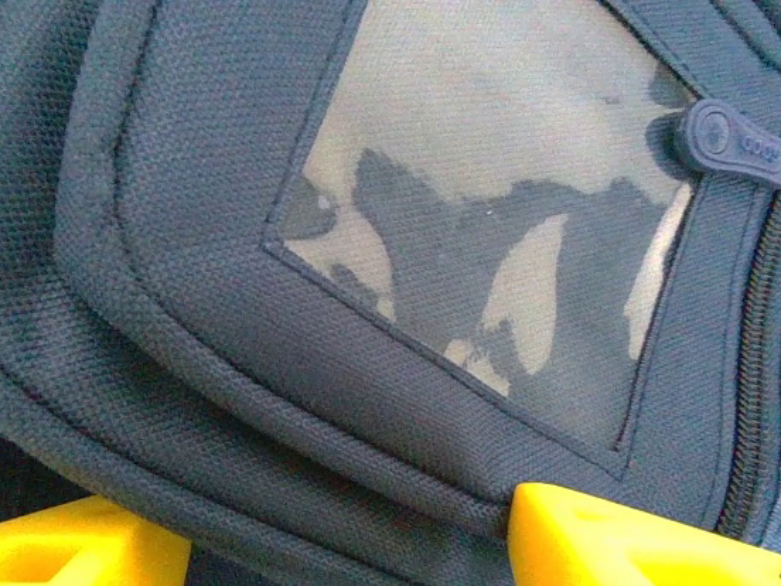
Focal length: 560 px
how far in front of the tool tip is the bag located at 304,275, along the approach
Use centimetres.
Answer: approx. 0.5 cm
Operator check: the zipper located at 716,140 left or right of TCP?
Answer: right
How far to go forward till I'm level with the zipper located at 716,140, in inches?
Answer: approx. 2.7 in
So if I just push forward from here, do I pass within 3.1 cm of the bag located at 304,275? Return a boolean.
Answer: false
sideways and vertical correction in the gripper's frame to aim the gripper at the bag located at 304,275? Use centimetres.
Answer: left 0.7 cm, up 4.1 cm
